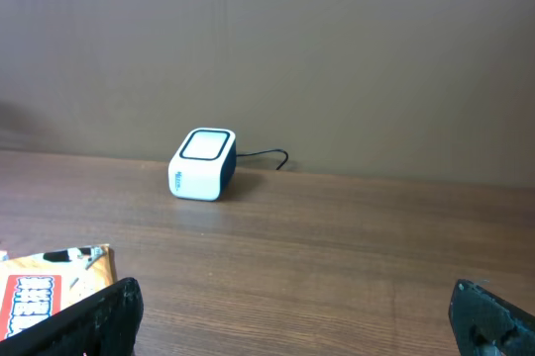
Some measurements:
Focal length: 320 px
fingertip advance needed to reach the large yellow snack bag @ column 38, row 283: 16 centimeters
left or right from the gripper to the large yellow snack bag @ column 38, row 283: Left
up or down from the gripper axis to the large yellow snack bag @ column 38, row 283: Down
